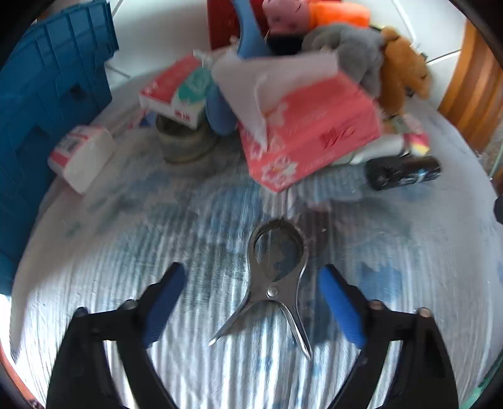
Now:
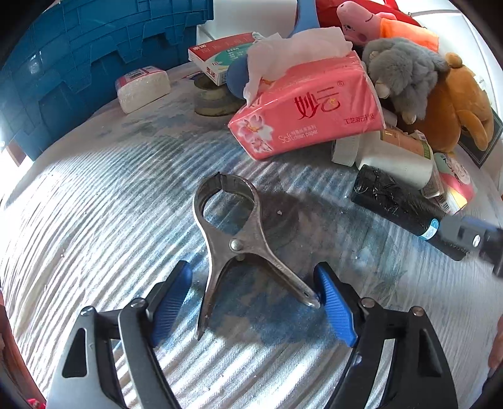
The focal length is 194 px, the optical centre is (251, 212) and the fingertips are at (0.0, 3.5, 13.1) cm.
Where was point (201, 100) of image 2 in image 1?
[178, 149]
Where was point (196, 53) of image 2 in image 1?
[153, 97]
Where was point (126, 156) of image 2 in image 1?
[129, 247]
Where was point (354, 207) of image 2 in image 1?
[363, 195]
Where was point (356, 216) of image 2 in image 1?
[368, 202]
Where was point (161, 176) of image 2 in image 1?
[196, 252]
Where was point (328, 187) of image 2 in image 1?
[339, 190]
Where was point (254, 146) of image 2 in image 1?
[278, 182]
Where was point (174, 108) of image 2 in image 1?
[138, 166]
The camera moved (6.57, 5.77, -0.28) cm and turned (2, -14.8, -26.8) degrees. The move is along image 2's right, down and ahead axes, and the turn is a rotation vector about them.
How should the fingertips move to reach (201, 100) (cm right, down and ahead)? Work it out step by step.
Match in image 1: (178, 149)
Lens distortion: too large to triangulate
Depth by eye ≈ 19.9 cm
Right of the camera ≈ -5.9 cm
Down from the camera ≈ -13.4 cm
Offset = (right, down, depth) − fingertips = (-5.9, -13.4, 19.9) − (0.0, 3.5, 13.1) = (-5.9, -16.9, 6.8) cm
Between the fingers? no
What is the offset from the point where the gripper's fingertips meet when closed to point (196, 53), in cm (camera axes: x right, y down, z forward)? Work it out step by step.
Match in image 1: (153, 97)
Lens distortion: too large to triangulate
Depth by eye ≈ 16.1 cm
Right of the camera ≈ -6.4 cm
Down from the camera ≈ -18.3 cm
Offset = (right, down, depth) − fingertips = (-6.4, -18.3, 16.1) − (0.0, 3.5, 13.1) = (-6.4, -21.8, 3.0) cm
Between the fingers? no
